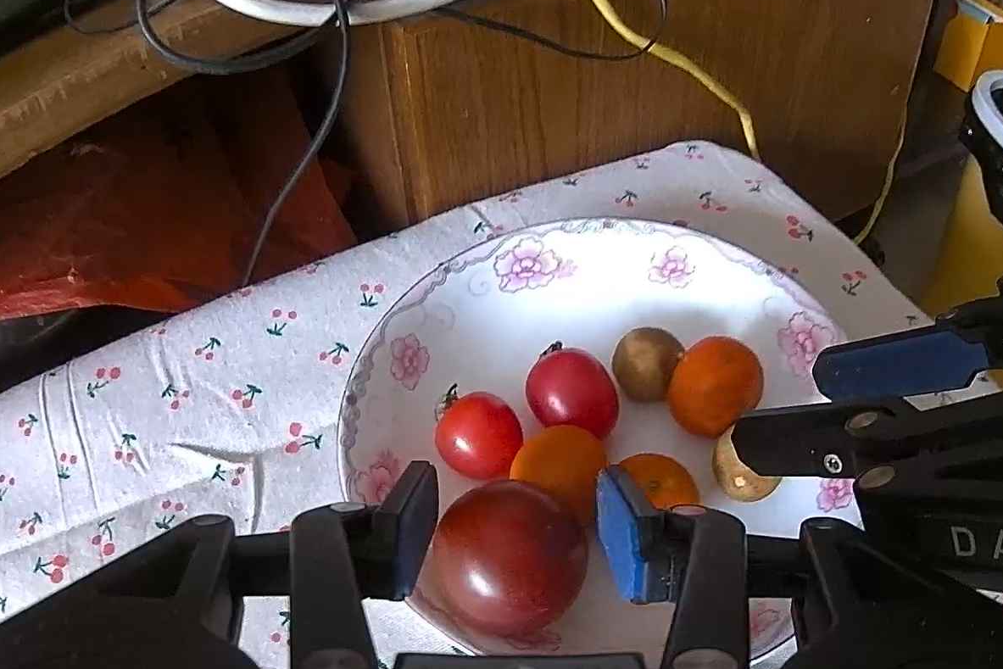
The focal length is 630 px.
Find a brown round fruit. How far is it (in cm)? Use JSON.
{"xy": [646, 364], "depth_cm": 22.0}
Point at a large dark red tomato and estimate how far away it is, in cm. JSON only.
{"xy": [510, 557], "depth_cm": 15.0}
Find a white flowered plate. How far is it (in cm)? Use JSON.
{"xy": [574, 243], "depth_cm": 25.7}
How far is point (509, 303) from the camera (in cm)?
25.4
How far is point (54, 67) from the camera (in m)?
0.170
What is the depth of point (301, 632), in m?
0.064
